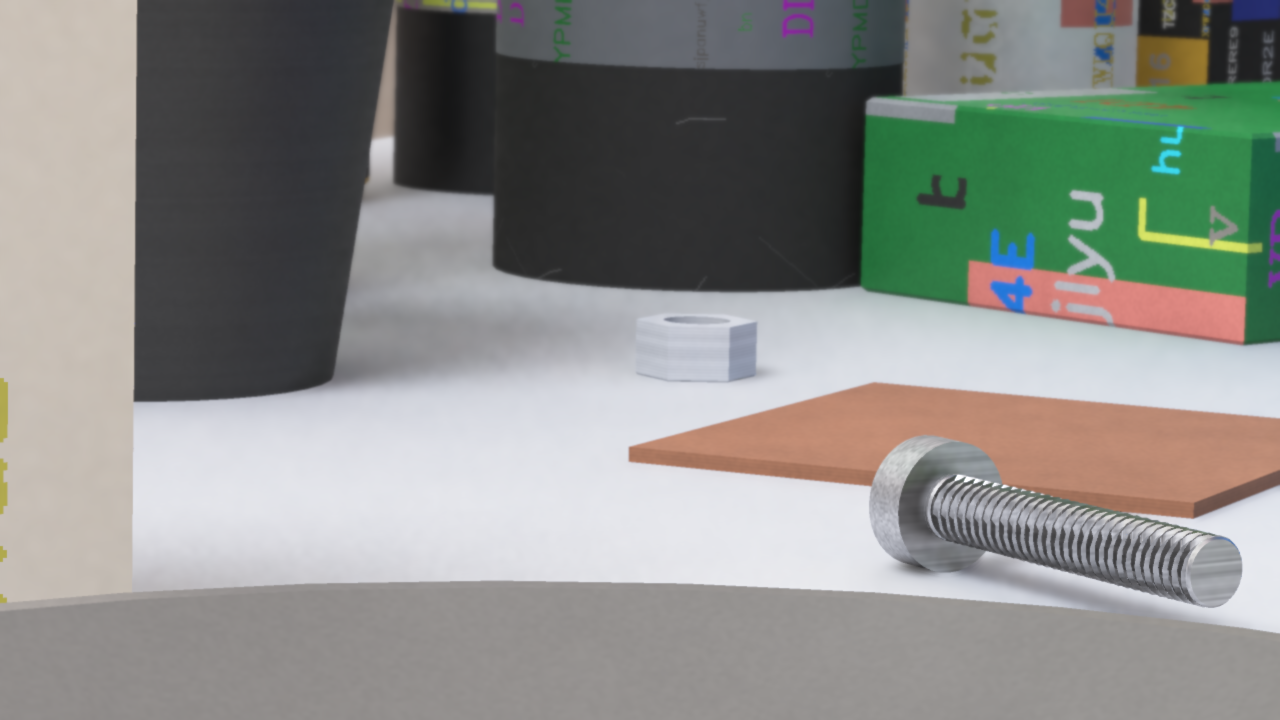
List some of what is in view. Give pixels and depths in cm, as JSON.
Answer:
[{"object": "nut", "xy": [696, 347], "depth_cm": 65.7}, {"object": "tile", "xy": [1014, 434], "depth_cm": 59.7}]

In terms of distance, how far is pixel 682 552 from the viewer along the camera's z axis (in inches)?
20.07

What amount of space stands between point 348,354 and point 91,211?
0.31 m

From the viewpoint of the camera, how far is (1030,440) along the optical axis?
0.59 meters

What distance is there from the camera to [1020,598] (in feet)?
1.59

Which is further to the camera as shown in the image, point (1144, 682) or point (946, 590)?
point (946, 590)

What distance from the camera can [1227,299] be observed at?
0.72 metres

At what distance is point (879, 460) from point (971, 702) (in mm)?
234

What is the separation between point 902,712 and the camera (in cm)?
33.7

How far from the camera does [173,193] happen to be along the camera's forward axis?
616 mm

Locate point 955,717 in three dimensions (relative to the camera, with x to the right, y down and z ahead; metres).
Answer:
(0.024, 0.028, 0.336)

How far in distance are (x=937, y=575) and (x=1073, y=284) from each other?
25.3cm

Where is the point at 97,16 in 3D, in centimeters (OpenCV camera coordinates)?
(-4.6, -2.9, 37.2)

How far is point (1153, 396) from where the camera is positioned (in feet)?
2.15

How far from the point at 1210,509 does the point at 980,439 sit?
0.05 meters

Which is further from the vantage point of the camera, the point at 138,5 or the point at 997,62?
the point at 997,62

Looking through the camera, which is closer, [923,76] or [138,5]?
[138,5]

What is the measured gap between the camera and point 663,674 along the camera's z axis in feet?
1.12
